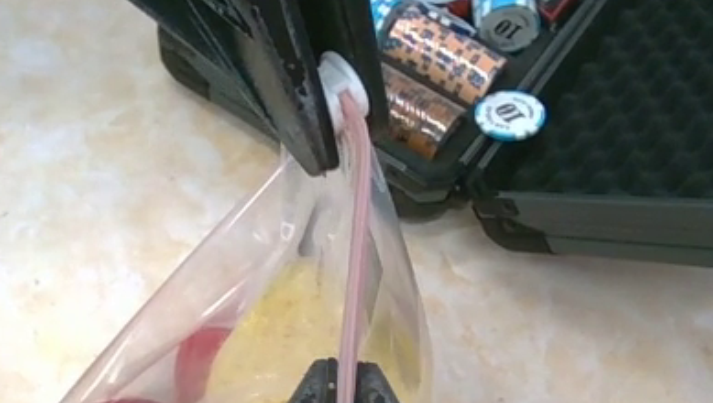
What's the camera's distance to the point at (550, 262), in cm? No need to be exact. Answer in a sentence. In camera coordinates, the point at (550, 262) has a depth of 48 cm.
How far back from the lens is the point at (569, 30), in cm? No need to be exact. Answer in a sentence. The point at (569, 30) is at a depth of 52 cm.
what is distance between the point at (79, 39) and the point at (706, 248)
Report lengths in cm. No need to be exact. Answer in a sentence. The direct distance between the point at (79, 39) and the point at (706, 248) works out to 40 cm.
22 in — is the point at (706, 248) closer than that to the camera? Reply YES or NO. YES
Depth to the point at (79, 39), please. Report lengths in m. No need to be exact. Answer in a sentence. The point at (79, 39) appears at a camera distance of 0.53 m.
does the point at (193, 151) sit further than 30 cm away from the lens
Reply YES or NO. YES
